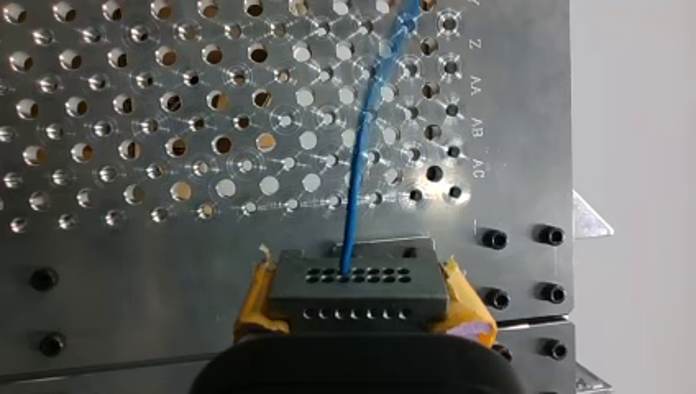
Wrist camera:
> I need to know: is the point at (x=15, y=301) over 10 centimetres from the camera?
Yes.
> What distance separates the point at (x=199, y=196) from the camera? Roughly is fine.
~23 centimetres.
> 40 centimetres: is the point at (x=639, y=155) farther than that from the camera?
No.
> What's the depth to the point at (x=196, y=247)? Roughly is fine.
~23 centimetres.
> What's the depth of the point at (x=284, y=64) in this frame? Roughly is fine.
~23 centimetres.
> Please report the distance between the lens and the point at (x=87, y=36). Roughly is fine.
~22 centimetres.
